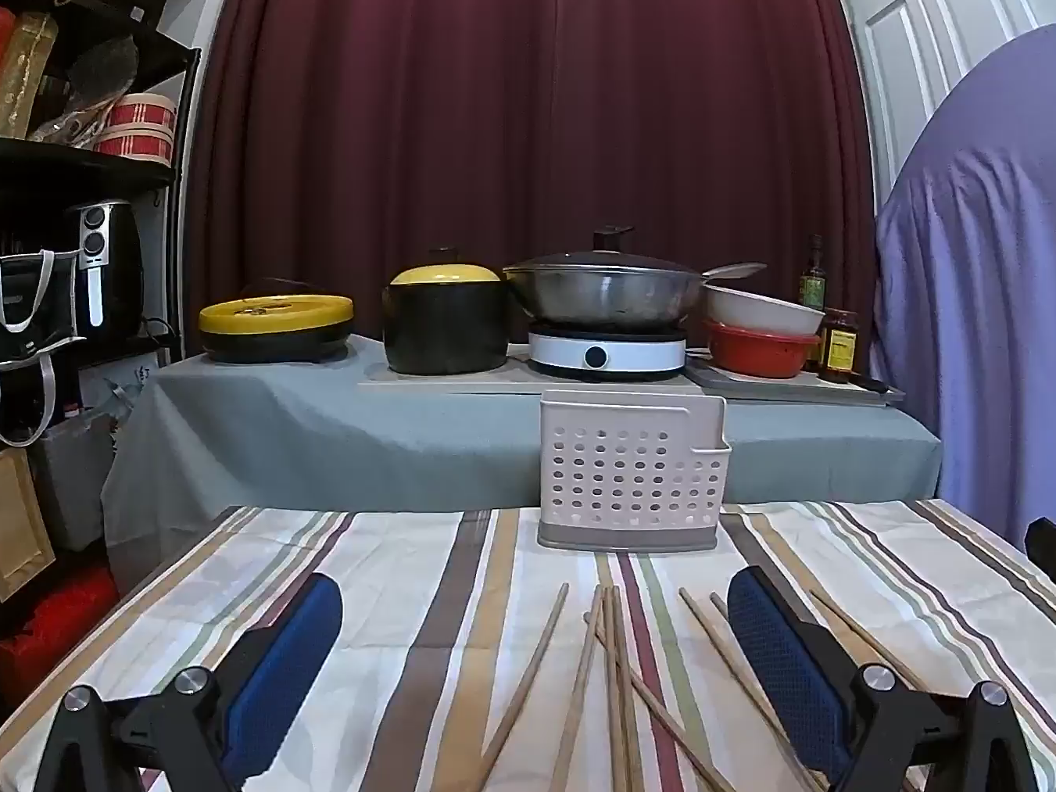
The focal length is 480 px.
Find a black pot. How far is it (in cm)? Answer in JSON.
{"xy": [442, 313], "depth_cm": 69.4}
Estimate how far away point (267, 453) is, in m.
0.635
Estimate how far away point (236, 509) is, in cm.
51.7
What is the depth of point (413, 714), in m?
0.255
